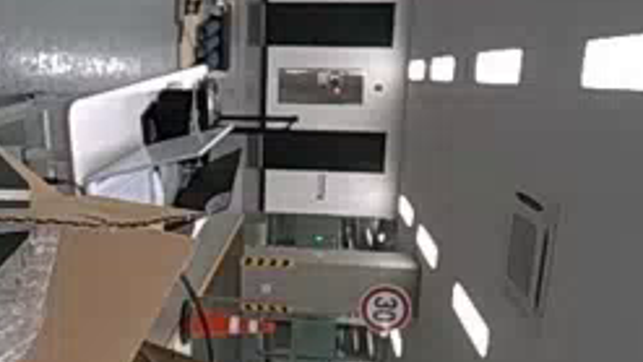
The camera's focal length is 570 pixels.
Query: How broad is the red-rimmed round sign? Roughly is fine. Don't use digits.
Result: Forty-three centimetres.
